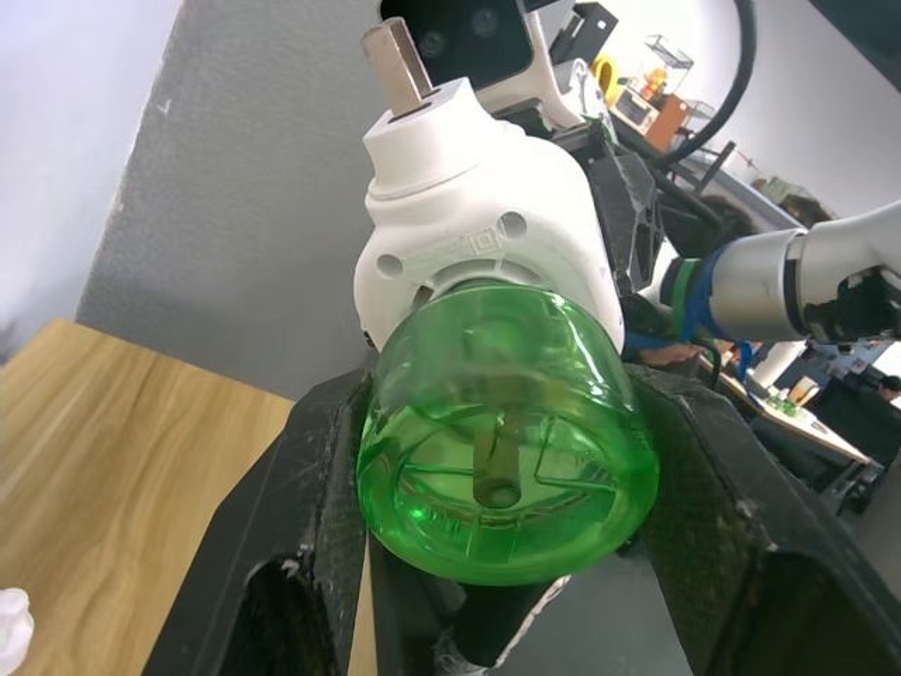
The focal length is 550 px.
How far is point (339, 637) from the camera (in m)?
0.07
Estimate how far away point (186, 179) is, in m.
0.62
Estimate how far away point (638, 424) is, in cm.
7.6
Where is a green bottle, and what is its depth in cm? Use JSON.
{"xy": [508, 464], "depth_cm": 7.9}
